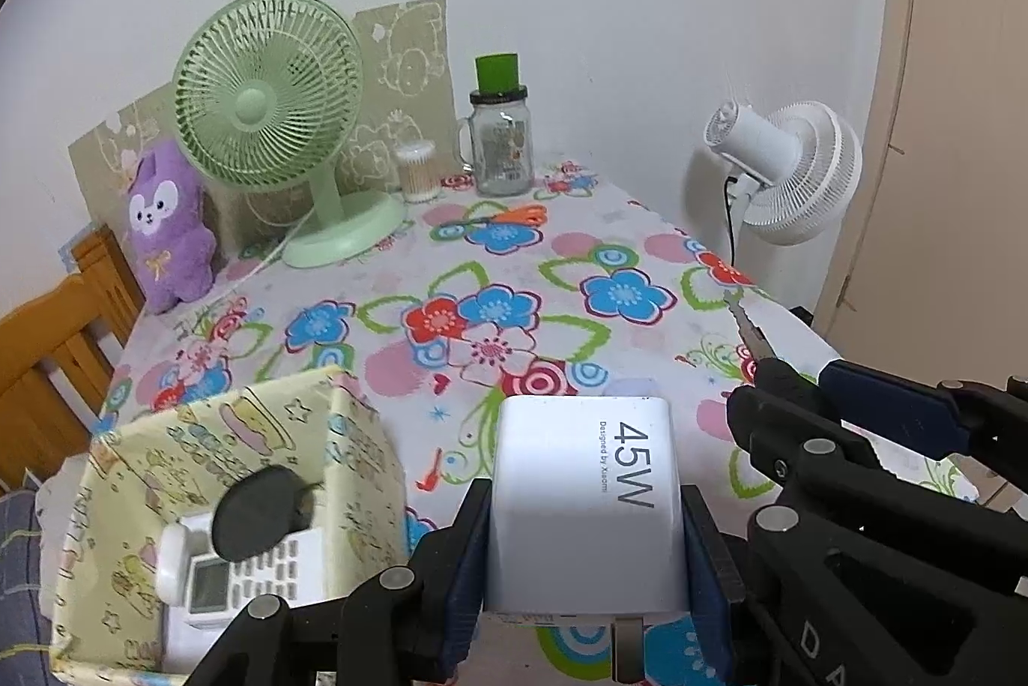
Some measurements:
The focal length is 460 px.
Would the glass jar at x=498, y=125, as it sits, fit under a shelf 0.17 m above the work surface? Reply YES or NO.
YES
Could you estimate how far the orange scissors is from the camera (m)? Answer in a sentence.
It's about 0.517 m away.
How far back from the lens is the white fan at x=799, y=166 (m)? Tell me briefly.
Estimated at 0.667 m.
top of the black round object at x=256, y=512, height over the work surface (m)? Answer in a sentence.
It reaches 0.045 m.
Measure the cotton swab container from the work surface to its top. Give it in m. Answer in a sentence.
I'd say 0.073 m.
